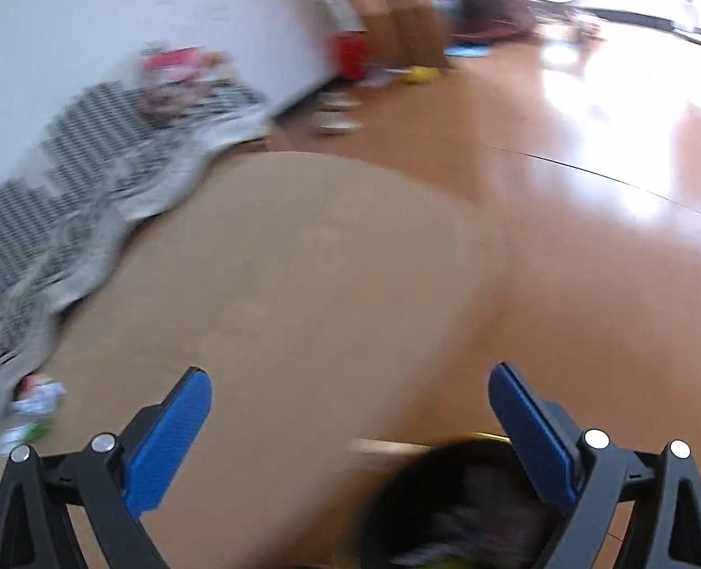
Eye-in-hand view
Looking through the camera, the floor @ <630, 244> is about 586mm away.
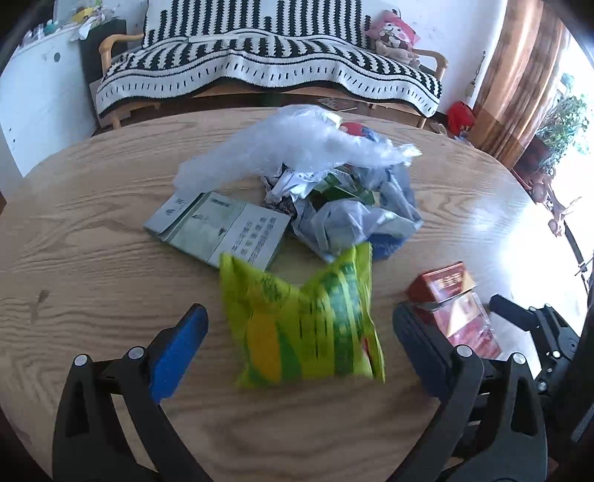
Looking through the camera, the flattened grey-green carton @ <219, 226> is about 147mm away.
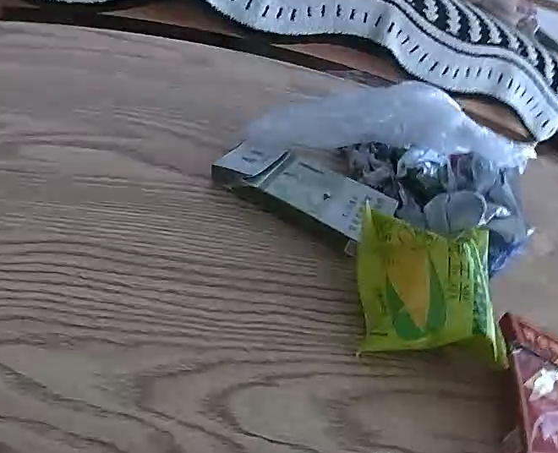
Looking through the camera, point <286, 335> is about 230mm away.
